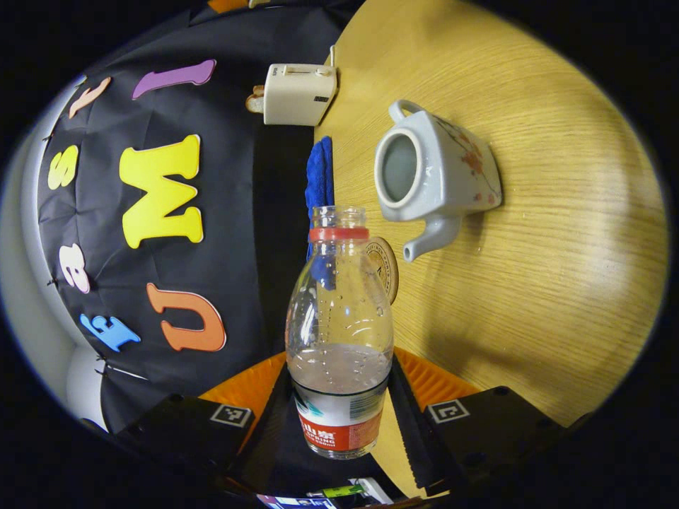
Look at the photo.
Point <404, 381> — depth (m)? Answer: Roughly 0.09 m.
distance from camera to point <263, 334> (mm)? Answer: About 654 mm from the camera.
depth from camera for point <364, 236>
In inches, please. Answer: It's 4 in away.
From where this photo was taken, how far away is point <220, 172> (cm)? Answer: I'd estimate 51 cm.
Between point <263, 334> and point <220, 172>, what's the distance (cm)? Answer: Best guess: 56 cm.
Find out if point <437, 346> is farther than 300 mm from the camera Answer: No.
